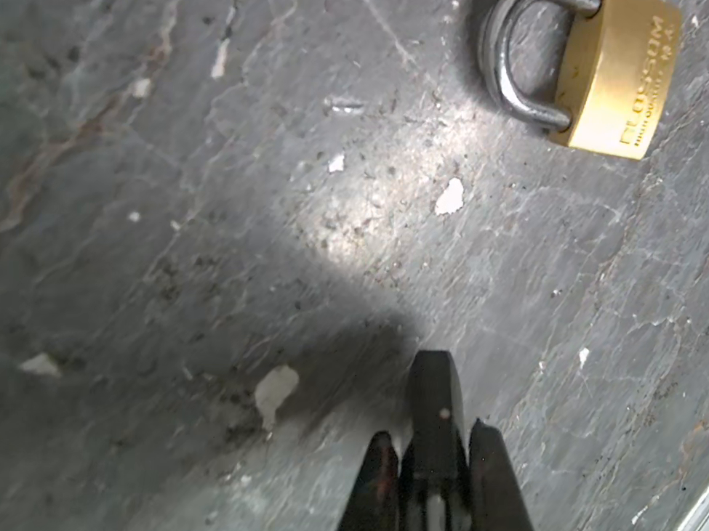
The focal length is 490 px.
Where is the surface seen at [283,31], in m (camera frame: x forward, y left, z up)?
(0.080, 0.012, 0.037)

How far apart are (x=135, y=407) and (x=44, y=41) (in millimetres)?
58

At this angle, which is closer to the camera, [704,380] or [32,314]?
[32,314]

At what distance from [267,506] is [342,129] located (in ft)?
0.25

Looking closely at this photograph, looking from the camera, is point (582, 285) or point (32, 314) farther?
point (582, 285)

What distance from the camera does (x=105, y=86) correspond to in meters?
0.08

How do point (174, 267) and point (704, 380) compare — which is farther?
point (704, 380)

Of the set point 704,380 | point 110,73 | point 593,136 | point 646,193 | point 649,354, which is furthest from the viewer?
point 704,380

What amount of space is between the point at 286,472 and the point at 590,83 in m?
0.10

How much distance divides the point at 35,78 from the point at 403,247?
0.07 metres

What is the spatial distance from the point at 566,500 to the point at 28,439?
149mm

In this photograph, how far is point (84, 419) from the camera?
3.76 inches

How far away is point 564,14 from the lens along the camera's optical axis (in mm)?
97

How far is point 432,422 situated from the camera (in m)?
0.09

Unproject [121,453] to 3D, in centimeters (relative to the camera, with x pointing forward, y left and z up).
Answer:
(10.0, 3.9, -3.0)

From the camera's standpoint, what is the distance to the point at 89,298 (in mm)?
88

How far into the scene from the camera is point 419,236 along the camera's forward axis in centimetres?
10.5

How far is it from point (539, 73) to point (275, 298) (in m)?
0.07

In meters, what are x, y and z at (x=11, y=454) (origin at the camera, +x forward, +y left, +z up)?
(0.093, 0.053, -0.027)

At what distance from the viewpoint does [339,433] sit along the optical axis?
0.12 meters

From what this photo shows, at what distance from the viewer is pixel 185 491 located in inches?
4.25

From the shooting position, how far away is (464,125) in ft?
0.32

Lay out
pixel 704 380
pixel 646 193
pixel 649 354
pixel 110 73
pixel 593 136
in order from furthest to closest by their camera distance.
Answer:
pixel 704 380 > pixel 649 354 > pixel 646 193 > pixel 593 136 > pixel 110 73
